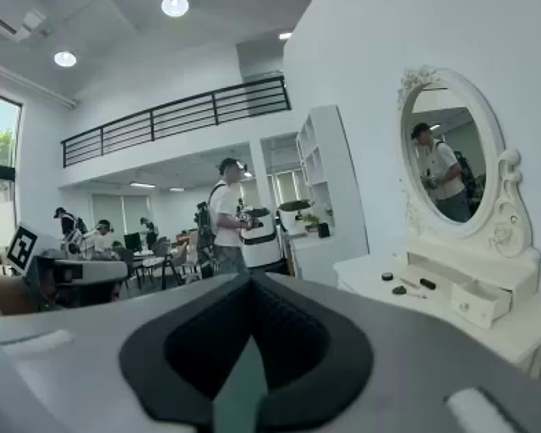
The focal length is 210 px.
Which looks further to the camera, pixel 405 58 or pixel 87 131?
pixel 87 131

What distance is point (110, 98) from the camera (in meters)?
3.785

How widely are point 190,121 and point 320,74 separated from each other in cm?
308.1

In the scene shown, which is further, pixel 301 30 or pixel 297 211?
pixel 297 211

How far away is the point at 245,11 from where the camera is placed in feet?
11.139

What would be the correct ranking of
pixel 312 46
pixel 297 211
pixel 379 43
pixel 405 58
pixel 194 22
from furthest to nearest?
1. pixel 194 22
2. pixel 297 211
3. pixel 312 46
4. pixel 379 43
5. pixel 405 58

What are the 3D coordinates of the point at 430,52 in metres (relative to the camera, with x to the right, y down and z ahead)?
(0.633, -0.576, 0.532)

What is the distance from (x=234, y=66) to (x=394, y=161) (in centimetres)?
431.1

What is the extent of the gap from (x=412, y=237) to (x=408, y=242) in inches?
2.11

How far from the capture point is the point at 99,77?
145.74 inches

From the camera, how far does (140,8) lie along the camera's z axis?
2.671 m

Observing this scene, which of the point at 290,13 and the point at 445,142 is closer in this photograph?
the point at 445,142

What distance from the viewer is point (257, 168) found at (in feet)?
12.295

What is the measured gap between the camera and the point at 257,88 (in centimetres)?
376.1

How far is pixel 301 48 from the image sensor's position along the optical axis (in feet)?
6.522

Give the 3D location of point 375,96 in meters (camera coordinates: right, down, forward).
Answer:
(0.633, -0.666, 1.022)

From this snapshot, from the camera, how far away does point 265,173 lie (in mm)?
3740

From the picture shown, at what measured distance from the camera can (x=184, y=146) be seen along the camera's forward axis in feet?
12.500

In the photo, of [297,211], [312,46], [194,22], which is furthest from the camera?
[194,22]

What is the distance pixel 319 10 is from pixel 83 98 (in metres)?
6.295

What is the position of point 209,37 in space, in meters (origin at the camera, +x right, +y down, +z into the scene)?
(-1.387, -4.073, 3.560)

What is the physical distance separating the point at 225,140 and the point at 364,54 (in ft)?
10.517

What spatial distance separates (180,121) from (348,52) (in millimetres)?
3767
